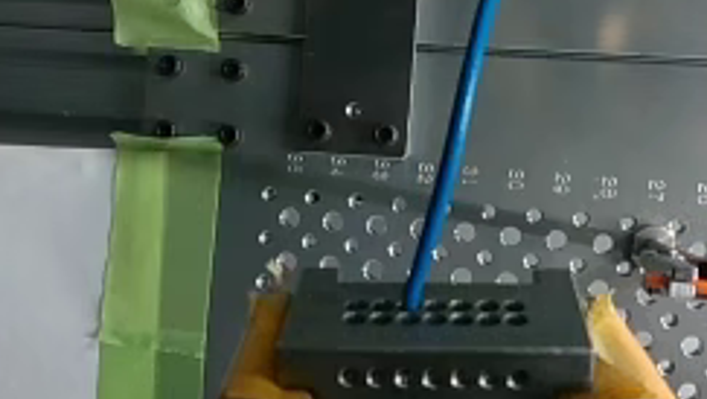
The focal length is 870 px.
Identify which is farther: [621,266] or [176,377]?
[176,377]

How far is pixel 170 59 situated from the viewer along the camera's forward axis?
1.341ft

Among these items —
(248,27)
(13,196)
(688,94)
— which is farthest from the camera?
(13,196)

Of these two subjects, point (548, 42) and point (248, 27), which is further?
point (248, 27)

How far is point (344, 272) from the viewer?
394 millimetres

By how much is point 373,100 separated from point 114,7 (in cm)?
12.9

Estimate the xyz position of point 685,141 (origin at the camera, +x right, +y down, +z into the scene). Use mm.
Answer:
(141, -25, 363)

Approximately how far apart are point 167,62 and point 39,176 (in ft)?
0.269

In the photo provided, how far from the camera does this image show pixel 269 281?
15.80 inches

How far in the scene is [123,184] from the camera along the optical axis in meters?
0.415

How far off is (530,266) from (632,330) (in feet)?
0.169

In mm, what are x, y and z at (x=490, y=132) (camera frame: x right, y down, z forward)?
(60, -29, 380)

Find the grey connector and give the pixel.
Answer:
(434, 313)

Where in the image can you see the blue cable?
[472, 74]

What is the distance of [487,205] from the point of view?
1.250ft

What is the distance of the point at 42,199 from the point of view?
0.425 metres

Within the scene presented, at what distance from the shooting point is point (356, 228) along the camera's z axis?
393mm

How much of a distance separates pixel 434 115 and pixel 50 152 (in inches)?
7.14

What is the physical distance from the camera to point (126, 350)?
0.415 metres
